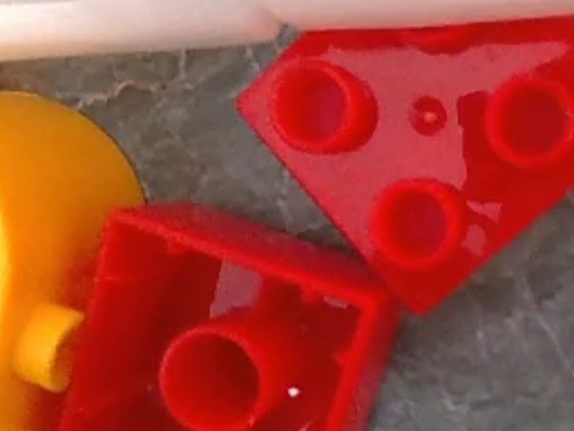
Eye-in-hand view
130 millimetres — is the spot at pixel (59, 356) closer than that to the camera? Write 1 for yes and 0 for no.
1
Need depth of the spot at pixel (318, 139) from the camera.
About 96 millimetres
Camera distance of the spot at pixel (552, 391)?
About 110 millimetres
